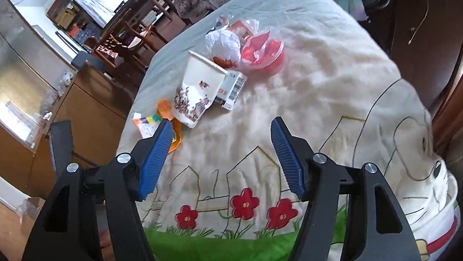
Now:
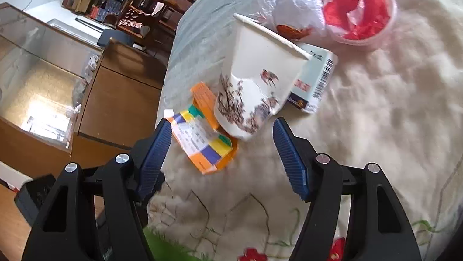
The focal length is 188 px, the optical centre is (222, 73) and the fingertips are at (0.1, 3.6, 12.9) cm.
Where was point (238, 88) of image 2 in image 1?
[186, 91]
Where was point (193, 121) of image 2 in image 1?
[153, 123]
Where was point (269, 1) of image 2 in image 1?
[210, 43]
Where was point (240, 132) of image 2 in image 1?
[186, 119]
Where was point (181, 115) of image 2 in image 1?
[146, 119]
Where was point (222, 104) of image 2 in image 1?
[176, 102]
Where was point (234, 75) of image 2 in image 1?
[184, 83]
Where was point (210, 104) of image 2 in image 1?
[168, 110]
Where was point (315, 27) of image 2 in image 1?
[234, 59]
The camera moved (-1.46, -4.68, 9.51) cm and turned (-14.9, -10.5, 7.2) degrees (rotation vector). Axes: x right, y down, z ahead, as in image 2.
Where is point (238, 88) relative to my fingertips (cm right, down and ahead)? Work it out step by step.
Same point in image 1: (186, 91)
Lens distortion: small
Corrected for the turn = (186, 91) rotated by (14.9, 10.5, -7.2) degrees = (220, 44)
Disparity in y = 44 - 88 = -44 px
Pixels from centre = 44 - 73 = -29 px
Depth = (focal length · move down - pixels from centre · move ahead) / disparity = (188 · (-4.68) - (-29) · 9.51) / (-44) = (-879.84 - (-275.79)) / (-44) = -604.05 / (-44) = 13.7 cm
Right of the camera = (x - centre x) · depth / focal length = (238 - 222) · 13.7 / 188 = 1.2 cm
Down from the camera = (y - centre y) · depth / focal length = (88 - 73) · 13.7 / 188 = 1.1 cm
Offset = (right, down, depth) - fingertips = (1.2, 1.1, 13.7) - (0.1, 3.6, 12.9) = (1.1, -2.5, 0.8) cm
Between the fingers? no
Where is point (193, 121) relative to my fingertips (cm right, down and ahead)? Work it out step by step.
Same point in image 1: (153, 123)
Lens distortion: too large to triangulate
Depth ≈ 21.3 cm
Right of the camera ≈ -3.4 cm
Down from the camera ≈ 5.6 cm
Offset = (right, down, depth) - fingertips = (-3.4, 5.6, 21.3) - (0.1, 3.6, 12.9) = (-3.5, 2.0, 8.4) cm
Between the fingers? no
